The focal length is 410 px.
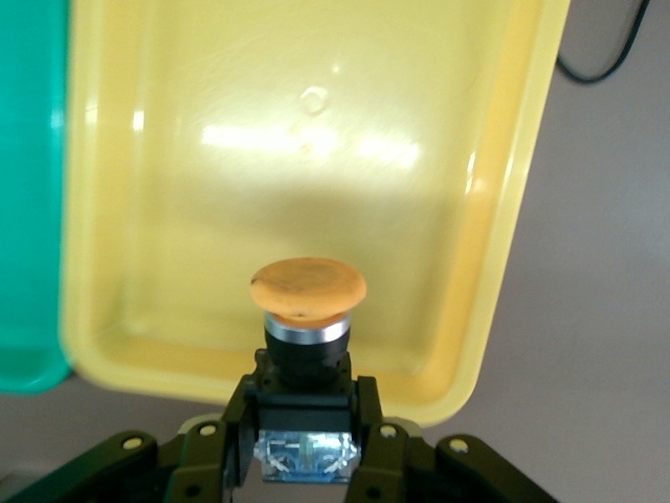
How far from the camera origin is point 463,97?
25.6 centimetres

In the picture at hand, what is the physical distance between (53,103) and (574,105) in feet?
1.08

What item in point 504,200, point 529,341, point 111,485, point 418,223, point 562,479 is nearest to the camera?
point 111,485

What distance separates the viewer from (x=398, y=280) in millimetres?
277

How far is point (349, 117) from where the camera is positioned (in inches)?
10.08

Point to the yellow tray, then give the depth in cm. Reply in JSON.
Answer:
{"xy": [503, 263], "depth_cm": 25.3}

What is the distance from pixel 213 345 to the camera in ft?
0.93

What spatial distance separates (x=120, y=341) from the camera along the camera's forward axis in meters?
0.27

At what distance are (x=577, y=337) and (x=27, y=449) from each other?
1.338 feet

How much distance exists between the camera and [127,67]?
23.8cm

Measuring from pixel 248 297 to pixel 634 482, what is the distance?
0.33 m

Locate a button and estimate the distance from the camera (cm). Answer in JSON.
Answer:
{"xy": [310, 288], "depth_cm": 13.5}

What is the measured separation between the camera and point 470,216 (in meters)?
0.26

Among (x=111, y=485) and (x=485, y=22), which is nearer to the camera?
(x=111, y=485)

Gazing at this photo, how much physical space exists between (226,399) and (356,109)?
0.20 metres

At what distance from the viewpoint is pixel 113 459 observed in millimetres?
102

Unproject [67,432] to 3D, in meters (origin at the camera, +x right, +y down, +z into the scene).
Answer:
(-0.196, 0.130, 0.292)

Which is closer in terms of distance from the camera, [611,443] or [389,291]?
[389,291]

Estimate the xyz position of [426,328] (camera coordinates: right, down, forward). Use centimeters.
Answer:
(6.2, 5.3, 28.5)
